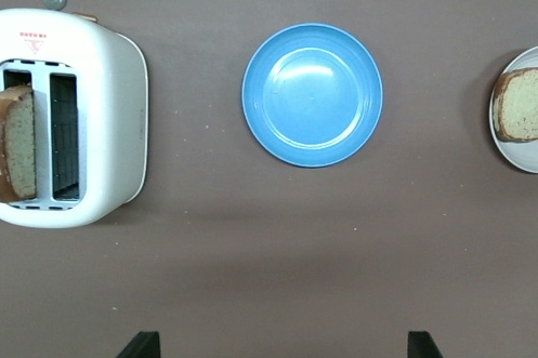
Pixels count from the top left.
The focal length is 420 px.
Prompt: Determine whether the toaster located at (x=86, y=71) is within 700mm of the end-effector fingertips. Answer yes or no.
Response: yes

